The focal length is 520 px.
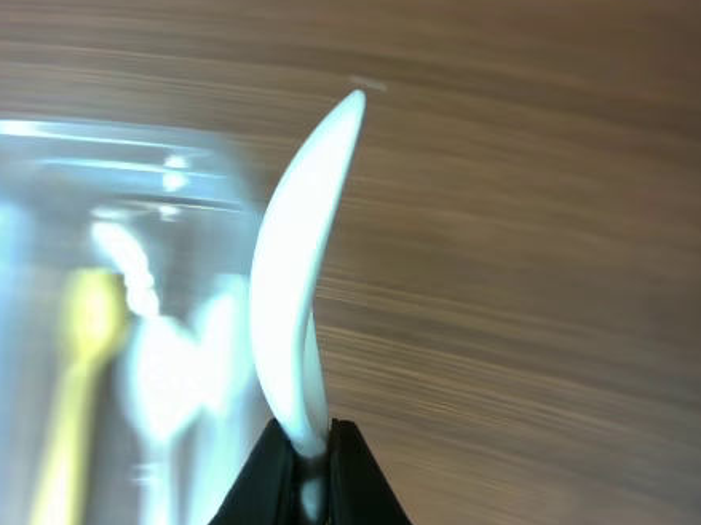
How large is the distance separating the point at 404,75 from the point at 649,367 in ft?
0.579

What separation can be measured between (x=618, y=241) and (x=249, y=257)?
6.87 inches

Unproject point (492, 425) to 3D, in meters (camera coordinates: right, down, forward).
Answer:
(0.065, 0.075, 0.246)

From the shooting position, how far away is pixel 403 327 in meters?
0.253

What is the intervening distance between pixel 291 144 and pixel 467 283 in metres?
0.112

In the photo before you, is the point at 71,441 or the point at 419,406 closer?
the point at 419,406

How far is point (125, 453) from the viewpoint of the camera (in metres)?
0.266

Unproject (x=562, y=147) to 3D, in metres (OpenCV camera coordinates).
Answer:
(0.099, -0.054, 0.250)

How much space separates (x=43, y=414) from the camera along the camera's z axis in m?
0.274

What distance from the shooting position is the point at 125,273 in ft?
0.892

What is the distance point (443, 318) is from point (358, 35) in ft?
0.490

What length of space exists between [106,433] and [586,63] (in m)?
0.306

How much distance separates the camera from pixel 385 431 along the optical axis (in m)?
0.251

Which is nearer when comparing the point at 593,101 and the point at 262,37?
the point at 593,101

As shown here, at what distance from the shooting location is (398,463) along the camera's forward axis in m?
0.250

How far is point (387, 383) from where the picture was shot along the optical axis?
25.3 centimetres

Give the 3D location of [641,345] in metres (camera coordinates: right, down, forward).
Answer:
(0.129, 0.037, 0.240)

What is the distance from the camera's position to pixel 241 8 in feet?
0.899

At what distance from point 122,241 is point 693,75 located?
29.1 cm

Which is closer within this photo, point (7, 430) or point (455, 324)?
point (455, 324)

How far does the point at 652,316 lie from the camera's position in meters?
0.240
